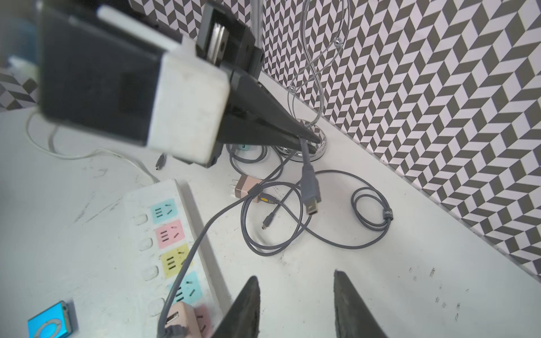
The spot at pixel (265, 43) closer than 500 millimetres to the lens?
no

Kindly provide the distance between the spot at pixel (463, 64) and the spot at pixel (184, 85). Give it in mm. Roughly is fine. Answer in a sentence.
In the real scene, the spot at pixel (463, 64) and the spot at pixel (184, 85) are separated by 454 millimetres, point to point.

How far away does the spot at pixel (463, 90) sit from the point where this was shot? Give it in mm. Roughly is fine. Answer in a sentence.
Seen from the camera, the spot at pixel (463, 90) lies at a depth of 333 millimetres.

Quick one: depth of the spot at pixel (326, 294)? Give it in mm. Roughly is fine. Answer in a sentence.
Measured from the camera, the spot at pixel (326, 294) is 298 millimetres away.

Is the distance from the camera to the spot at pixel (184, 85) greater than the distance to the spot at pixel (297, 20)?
no

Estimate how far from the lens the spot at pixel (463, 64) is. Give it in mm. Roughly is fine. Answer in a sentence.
Relative to the camera, the spot at pixel (463, 64) sits at a depth of 322 millimetres.

